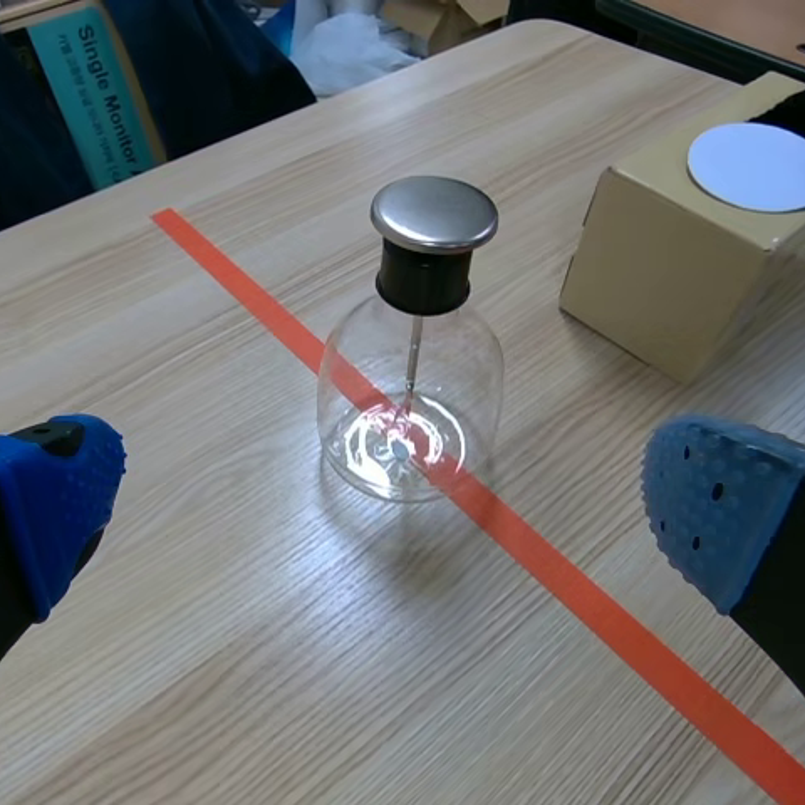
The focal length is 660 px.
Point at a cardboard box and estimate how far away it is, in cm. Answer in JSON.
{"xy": [671, 269], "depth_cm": 35.7}
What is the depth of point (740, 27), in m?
0.695
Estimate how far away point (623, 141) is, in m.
0.566
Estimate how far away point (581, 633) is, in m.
0.303
